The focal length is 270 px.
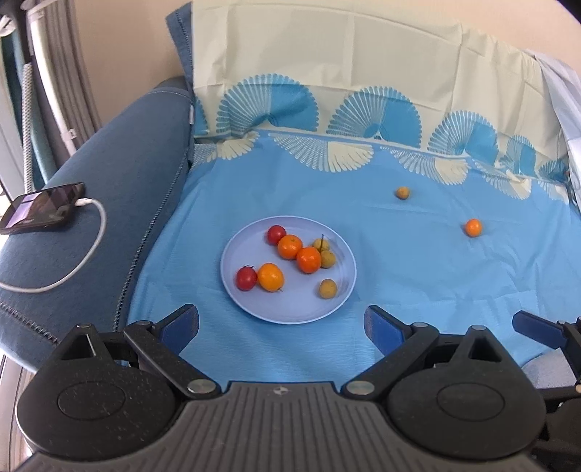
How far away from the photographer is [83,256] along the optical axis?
0.24m

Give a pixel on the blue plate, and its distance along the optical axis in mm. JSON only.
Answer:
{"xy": [291, 308], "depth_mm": 356}

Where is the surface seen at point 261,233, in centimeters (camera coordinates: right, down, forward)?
(-3.6, -1.6, 43.6)

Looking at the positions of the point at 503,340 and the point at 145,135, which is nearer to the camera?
the point at 503,340

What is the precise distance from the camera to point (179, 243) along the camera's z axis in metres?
0.41

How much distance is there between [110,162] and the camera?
344 mm

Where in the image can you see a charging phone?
(40,212)

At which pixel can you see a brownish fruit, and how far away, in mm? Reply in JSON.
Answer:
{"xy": [402, 192], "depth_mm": 512}

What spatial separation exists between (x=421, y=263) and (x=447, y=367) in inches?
15.77

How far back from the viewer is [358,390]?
2.34 inches

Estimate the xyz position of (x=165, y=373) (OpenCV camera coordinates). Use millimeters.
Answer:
(-32, 35, 62)

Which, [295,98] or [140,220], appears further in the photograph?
[295,98]

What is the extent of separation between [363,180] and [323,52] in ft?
1.08

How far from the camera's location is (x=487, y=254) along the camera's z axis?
425mm

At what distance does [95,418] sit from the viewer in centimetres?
4.0

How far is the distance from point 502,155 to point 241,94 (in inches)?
31.45

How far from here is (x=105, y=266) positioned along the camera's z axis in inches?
11.16

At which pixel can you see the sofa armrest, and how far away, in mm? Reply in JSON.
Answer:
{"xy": [120, 189], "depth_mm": 335}

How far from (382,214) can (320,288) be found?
0.728 ft

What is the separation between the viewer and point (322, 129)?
0.64m

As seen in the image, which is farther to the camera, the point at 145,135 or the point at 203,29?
the point at 203,29
